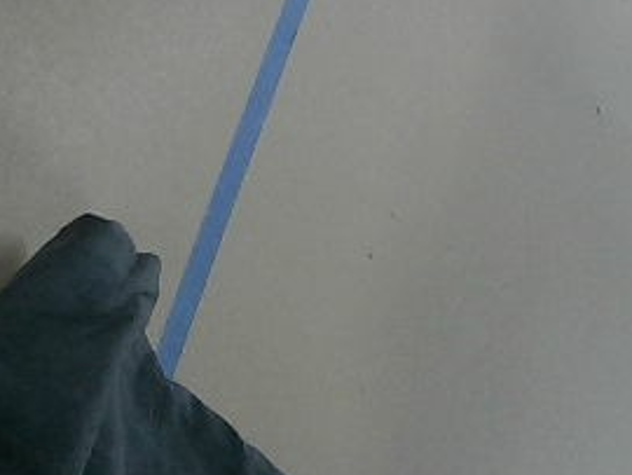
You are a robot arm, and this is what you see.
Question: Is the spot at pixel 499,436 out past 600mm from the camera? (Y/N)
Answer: N

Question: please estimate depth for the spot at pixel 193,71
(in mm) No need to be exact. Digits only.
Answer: 366

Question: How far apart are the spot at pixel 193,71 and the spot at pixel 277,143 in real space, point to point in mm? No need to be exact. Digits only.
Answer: 44

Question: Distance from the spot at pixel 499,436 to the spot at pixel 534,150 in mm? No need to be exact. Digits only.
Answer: 127

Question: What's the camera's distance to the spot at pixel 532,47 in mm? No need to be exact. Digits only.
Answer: 506

